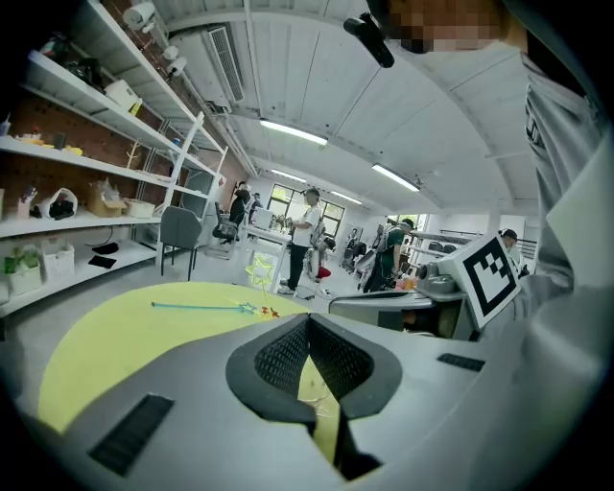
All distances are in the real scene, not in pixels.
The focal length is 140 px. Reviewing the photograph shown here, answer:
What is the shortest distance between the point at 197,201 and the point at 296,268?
2.418m

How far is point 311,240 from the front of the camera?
2255 millimetres

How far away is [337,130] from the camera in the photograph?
7.989 ft

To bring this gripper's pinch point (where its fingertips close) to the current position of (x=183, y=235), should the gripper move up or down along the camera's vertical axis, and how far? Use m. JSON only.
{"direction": "up", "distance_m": 0.138}

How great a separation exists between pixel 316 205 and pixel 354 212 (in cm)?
343.3

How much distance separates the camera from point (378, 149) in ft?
8.341

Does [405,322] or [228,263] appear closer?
[405,322]

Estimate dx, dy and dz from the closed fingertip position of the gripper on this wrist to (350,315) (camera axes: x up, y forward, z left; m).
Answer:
(-0.030, 0.042, -0.042)

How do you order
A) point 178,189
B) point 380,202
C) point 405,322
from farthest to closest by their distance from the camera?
point 380,202, point 178,189, point 405,322

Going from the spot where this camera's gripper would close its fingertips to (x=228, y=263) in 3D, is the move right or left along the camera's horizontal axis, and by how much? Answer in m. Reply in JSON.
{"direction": "left", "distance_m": 1.529}

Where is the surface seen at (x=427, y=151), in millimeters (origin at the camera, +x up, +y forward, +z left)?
(1693, 1957, -2237)

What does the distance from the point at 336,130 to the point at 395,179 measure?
1635 millimetres

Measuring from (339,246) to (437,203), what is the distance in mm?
3533

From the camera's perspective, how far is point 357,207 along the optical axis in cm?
520.4

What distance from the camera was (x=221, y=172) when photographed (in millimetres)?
3654

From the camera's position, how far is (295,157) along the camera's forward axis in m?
4.147

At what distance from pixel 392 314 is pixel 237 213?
411.4 cm

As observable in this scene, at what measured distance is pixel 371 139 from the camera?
7.678 ft

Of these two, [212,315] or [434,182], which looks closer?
[212,315]

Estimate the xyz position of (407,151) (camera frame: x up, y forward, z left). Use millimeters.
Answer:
(1801, 2244, -1983)

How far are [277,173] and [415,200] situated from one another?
483.4 cm

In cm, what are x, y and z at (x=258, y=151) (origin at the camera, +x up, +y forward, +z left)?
(307.3, 428.5, 161.6)

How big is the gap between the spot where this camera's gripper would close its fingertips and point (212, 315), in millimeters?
343

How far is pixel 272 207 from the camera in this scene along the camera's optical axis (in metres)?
5.097

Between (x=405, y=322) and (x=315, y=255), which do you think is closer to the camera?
(x=405, y=322)

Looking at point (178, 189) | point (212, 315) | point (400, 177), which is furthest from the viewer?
point (400, 177)

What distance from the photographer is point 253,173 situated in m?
5.019
